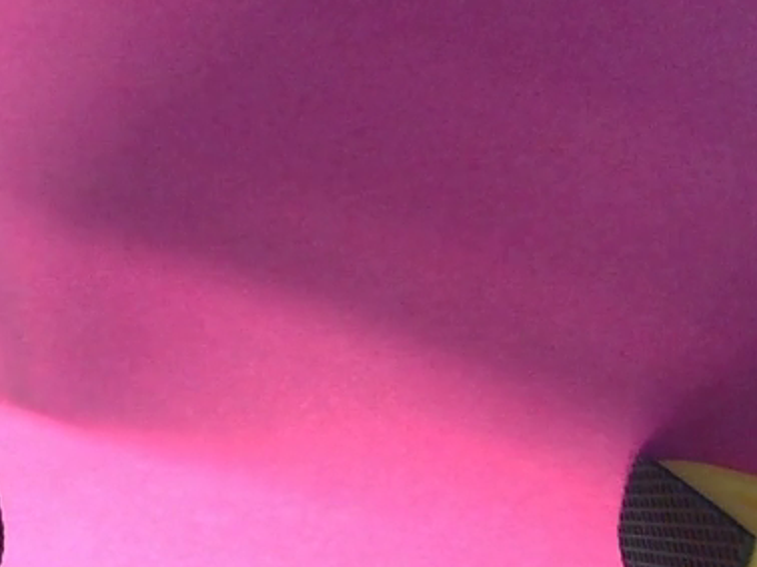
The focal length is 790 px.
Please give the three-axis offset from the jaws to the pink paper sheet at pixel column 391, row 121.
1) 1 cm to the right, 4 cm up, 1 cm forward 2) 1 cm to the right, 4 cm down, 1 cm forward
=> 1)
